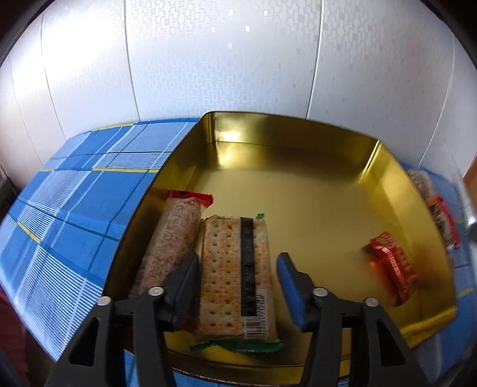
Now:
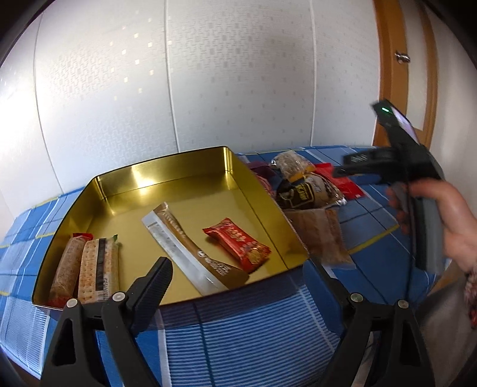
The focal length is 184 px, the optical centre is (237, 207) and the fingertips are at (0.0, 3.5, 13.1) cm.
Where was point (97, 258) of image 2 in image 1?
[241, 254]
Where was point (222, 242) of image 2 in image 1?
[388, 264]
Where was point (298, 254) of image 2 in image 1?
[447, 307]
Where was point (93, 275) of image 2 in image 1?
[234, 286]
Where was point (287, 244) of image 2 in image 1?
[425, 285]
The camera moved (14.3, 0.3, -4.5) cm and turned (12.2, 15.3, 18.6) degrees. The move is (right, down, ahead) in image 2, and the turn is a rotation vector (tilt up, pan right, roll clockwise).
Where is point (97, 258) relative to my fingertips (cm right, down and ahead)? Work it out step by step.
Same point in image 1: (241, 254)
Lens distortion: too large to triangulate
Estimated depth ≈ 15.5 cm
Right of the camera ≈ -15.6 cm
Down from the camera ≈ 5.7 cm
From the fingertips = (right, down, depth) - fingertips = (-15.6, 5.7, 15.5) - (0.0, 3.5, 13.1) = (-15.6, 2.2, 2.4) cm
Between the fingers? no
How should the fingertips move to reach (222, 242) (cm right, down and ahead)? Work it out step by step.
Same point in image 1: (388, 264)
Lens distortion: too large to triangulate
Estimated depth ≈ 20.0 cm
Right of the camera = (x - centre x) × depth / focal length = (222 - 237) × 20.0 / 184 = -1.6 cm
Down from the camera = (y - centre y) × depth / focal length = (242 - 207) × 20.0 / 184 = 3.8 cm
From the fingertips = (right, down, depth) - fingertips = (-1.6, 3.8, 20.0) - (0.0, 3.5, 13.1) = (-1.6, 0.3, 6.9) cm
Between the fingers? no
